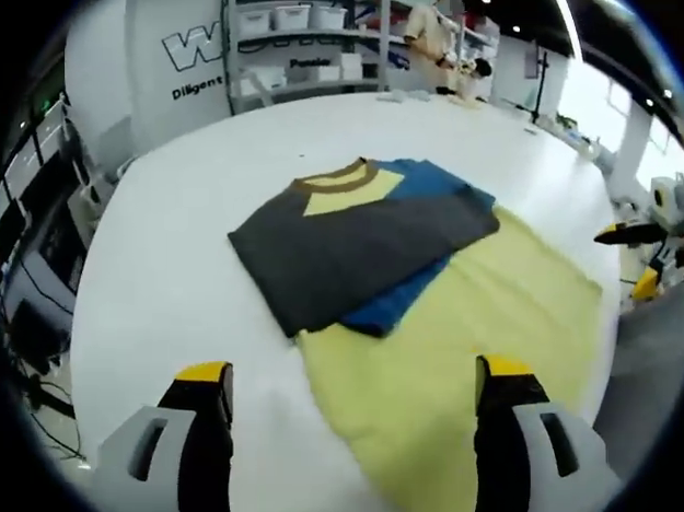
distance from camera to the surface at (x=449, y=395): 0.138 m.
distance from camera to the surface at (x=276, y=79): 1.637 m.
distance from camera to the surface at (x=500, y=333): 0.167 m.
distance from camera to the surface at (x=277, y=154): 0.408 m.
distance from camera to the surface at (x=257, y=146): 0.449 m.
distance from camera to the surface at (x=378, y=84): 1.953 m.
